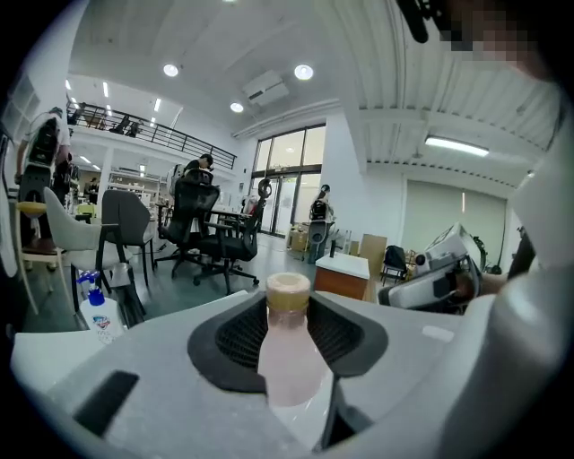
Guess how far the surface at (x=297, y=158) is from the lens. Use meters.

about 4.99 m

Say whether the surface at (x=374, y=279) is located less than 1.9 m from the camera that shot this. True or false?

false

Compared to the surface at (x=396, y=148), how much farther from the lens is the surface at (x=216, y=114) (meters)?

about 2.51 m

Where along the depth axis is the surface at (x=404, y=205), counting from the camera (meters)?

about 2.84 m

